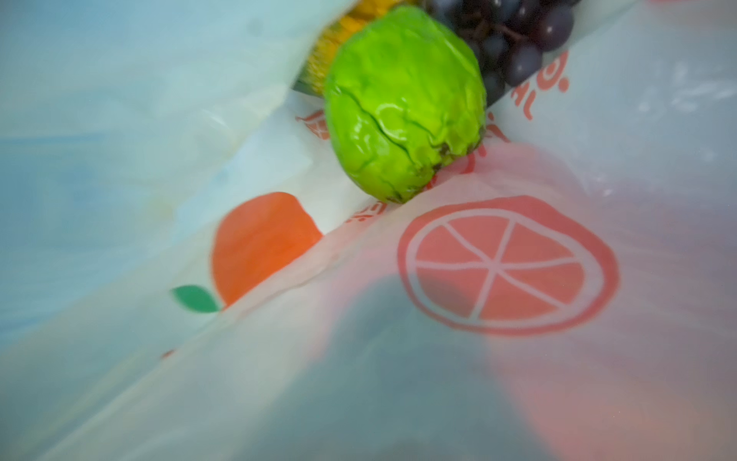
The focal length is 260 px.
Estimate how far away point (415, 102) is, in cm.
8.9
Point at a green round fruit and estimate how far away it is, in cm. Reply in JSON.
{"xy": [405, 93], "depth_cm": 8.9}
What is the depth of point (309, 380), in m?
0.063
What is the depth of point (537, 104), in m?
0.102
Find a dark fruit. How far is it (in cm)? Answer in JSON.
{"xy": [523, 63], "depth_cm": 12.1}
